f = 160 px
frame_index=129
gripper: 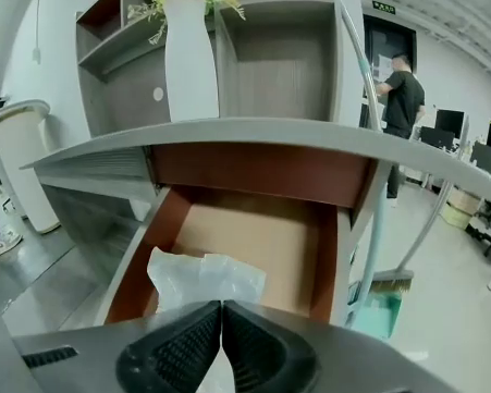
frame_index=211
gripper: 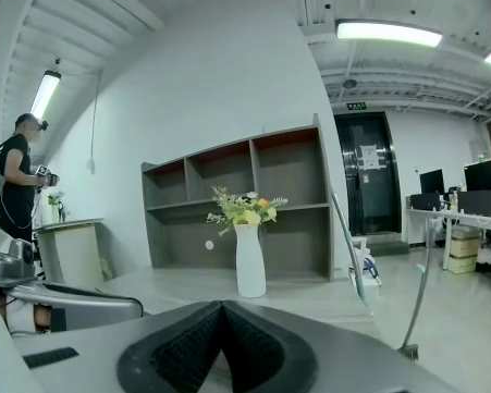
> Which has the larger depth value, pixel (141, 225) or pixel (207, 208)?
pixel (141, 225)
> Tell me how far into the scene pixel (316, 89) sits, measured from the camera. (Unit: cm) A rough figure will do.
about 69 cm
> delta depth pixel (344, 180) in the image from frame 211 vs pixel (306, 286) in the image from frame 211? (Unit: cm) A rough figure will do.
about 14 cm
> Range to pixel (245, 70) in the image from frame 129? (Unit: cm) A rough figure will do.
about 43 cm
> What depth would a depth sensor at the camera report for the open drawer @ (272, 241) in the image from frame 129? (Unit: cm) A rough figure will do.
about 19 cm
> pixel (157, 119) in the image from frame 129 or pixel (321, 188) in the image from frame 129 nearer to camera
pixel (321, 188) in the image from frame 129
